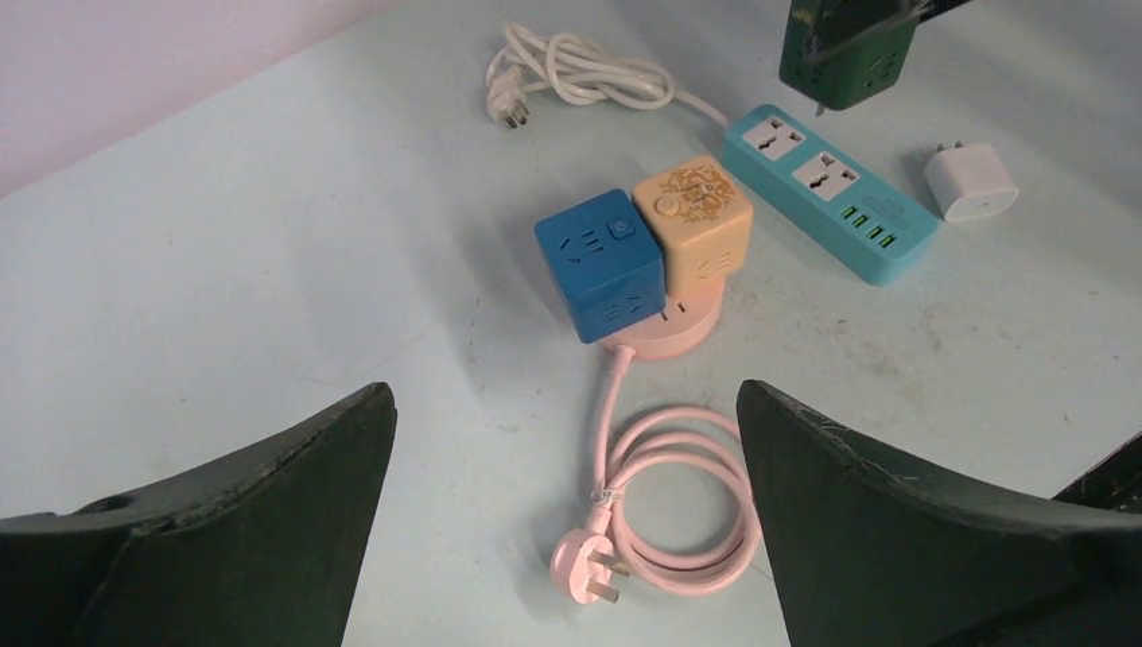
If this image were displayed normally, would the strip show up on the right or left half?
Right.
Which direction, left or right, would the strip need to go to end up on the other side of the blue cube located at x=599, y=263 as seen by the camera?
Left.
Viewing this photo upside down, on which side of the blue cube located at x=599, y=263 does the green cube located at x=849, y=54 appear: left or right?
Left.
